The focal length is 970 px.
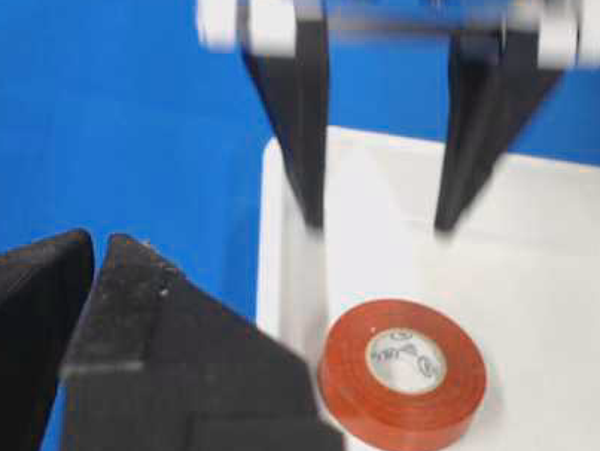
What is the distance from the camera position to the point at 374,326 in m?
0.391

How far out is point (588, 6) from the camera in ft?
0.919

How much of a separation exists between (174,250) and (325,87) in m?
0.178

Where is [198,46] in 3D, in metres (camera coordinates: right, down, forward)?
(-0.060, -0.106, 0.573)

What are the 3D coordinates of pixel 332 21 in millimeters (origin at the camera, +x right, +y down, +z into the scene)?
(10, -61, 290)

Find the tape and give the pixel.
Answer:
[404,372]

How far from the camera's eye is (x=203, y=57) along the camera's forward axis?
0.564m

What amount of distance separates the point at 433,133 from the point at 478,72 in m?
0.236

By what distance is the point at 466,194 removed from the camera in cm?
30.3

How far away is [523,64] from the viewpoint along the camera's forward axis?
0.928 ft

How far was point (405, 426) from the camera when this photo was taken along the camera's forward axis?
363mm

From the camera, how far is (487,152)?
0.295m

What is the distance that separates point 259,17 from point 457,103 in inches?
2.77

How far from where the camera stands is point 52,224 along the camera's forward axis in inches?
17.85
